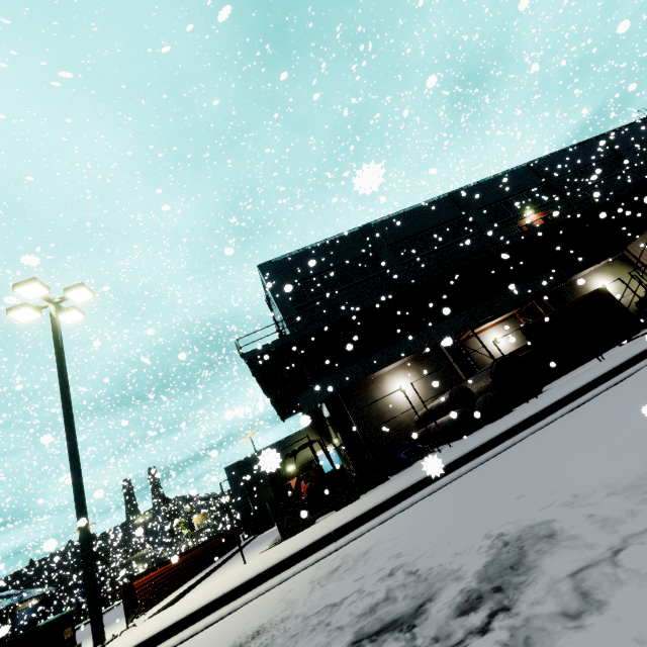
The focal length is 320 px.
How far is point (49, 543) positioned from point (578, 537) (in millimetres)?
3762

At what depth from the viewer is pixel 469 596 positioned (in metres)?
2.14

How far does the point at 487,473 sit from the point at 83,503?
9.77m

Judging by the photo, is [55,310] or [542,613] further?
[55,310]

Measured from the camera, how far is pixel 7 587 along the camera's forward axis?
46156 millimetres

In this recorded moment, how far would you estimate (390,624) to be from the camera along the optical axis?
2328mm

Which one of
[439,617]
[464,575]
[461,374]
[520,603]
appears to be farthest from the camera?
[461,374]

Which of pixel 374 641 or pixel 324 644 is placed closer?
pixel 374 641

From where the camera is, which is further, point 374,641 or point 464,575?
point 464,575

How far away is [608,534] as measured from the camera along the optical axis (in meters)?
2.01

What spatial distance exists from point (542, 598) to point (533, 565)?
15.5 inches

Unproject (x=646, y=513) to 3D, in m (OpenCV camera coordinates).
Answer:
(2.00, 1.17, 2.00)

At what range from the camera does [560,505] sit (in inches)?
107

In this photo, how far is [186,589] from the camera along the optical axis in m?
10.3

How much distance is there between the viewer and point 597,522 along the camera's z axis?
7.16 feet

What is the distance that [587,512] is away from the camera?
2398 millimetres

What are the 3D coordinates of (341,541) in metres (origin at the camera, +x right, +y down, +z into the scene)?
(0.31, 3.85, 5.71)

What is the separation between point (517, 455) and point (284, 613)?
164 inches

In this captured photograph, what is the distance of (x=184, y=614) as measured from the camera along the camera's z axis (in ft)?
18.0

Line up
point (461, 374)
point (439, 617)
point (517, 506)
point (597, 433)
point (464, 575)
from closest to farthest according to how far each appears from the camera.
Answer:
point (439, 617) < point (464, 575) < point (517, 506) < point (597, 433) < point (461, 374)

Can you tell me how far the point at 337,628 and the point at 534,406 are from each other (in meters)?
7.47

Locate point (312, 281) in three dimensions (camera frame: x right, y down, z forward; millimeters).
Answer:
(-729, -2879, 22203)

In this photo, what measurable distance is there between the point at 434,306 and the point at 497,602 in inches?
804
